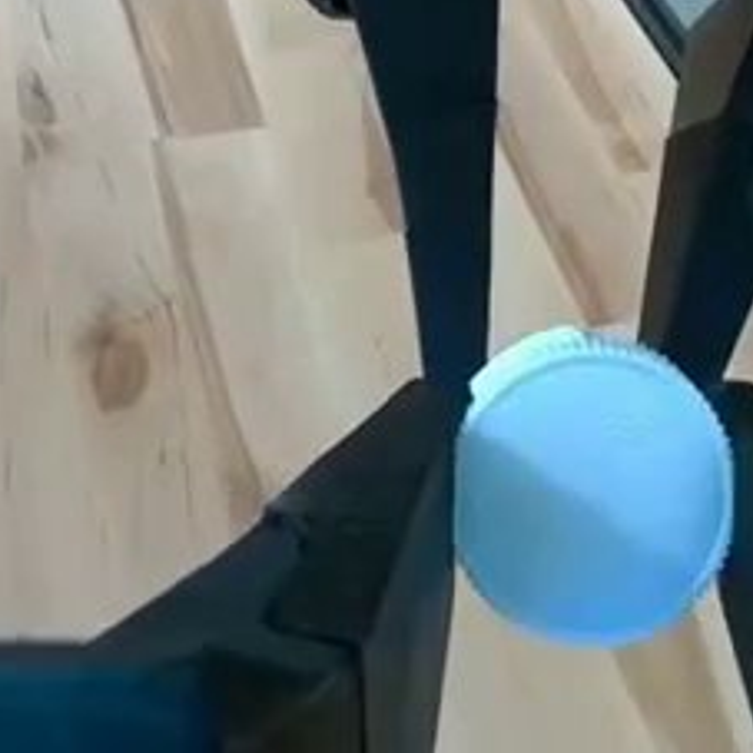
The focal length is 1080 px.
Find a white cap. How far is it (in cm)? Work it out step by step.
Pixel: (595, 449)
Opposite edges: (586, 645), (604, 340)
Size in the image = sqrt((604 - 586)^2 + (645 - 340)^2) = 306 px
Physical size: about 2.6 cm
Distance = focal length * physical size / size in the image = 1080 * 2.6 / 306 = 9.2 cm
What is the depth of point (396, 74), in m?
0.140
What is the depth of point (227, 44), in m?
0.441
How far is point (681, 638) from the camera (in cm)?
30.5
